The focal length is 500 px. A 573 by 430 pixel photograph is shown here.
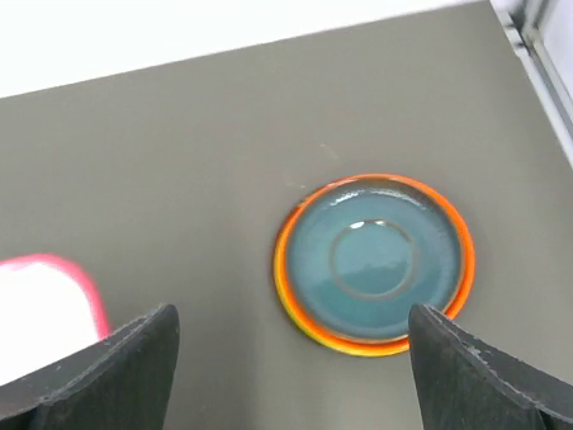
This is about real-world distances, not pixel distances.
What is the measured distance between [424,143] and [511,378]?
40.5cm

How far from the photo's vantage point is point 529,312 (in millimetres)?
380

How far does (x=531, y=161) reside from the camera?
1.459ft

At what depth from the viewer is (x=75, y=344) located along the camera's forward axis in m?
0.230

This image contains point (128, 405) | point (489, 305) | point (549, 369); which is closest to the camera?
point (128, 405)

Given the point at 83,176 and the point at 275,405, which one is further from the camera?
the point at 83,176

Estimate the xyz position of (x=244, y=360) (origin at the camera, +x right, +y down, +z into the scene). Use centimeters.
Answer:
(-3.4, 11.7, 39.4)

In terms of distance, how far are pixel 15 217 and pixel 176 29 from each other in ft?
0.815

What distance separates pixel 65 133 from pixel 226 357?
1.005 feet

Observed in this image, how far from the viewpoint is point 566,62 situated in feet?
1.675

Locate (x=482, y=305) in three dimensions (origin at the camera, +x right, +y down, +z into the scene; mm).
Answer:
(157, 72, 388)

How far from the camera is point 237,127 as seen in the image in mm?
511

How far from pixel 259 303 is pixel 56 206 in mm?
232

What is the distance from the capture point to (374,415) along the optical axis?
36.0 centimetres

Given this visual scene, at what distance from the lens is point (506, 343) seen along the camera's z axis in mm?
371

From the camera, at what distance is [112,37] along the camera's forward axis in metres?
0.527

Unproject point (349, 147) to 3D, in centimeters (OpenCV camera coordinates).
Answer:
(6.1, -6.4, 48.1)

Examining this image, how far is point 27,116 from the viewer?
1.827 ft

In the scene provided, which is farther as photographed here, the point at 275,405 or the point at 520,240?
the point at 520,240

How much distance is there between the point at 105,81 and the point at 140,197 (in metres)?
0.164

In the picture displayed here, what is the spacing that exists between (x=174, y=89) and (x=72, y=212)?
0.168 metres

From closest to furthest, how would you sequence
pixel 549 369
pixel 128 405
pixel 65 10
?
pixel 128 405
pixel 549 369
pixel 65 10

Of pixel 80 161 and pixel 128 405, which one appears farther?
pixel 80 161
